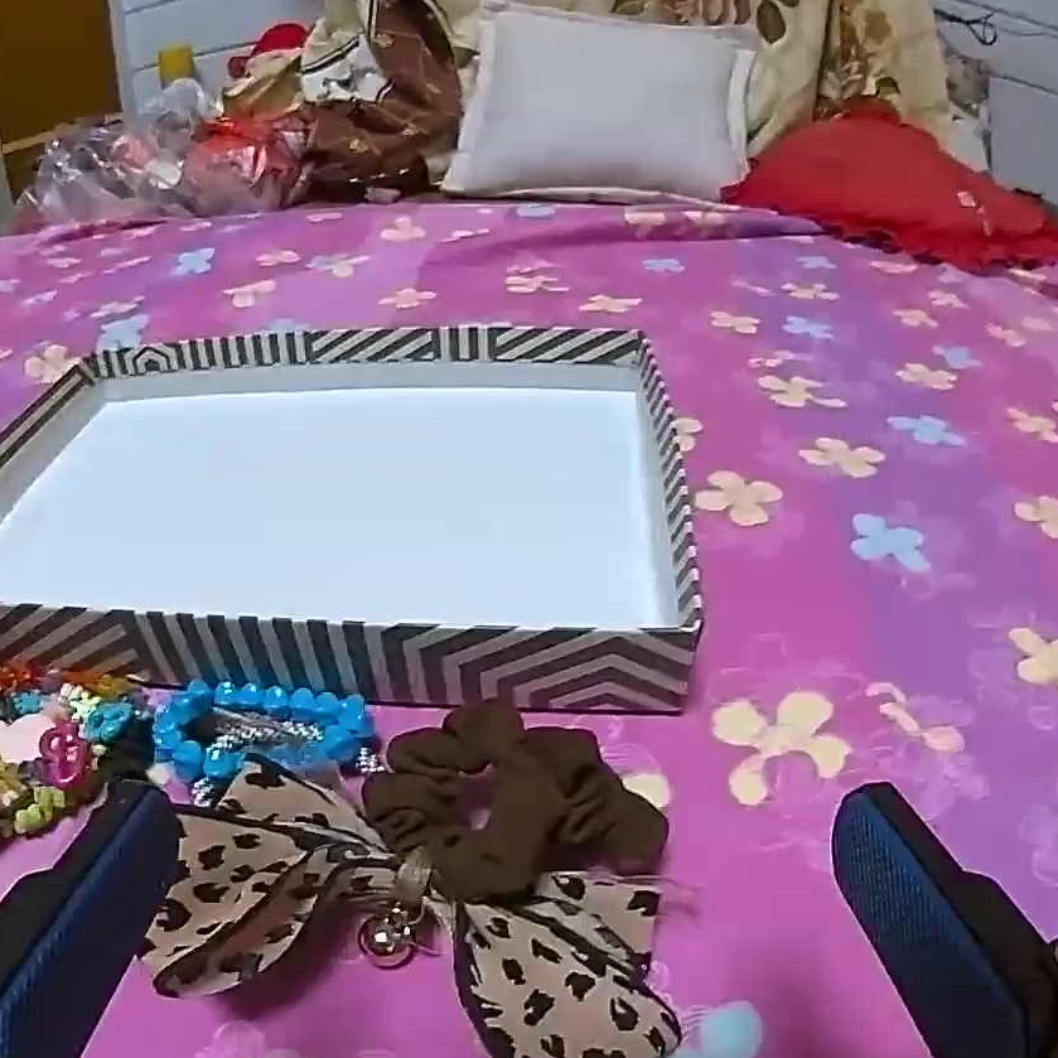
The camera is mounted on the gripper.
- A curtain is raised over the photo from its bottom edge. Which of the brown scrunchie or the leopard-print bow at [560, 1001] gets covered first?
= the leopard-print bow
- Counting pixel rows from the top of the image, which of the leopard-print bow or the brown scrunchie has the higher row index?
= the leopard-print bow
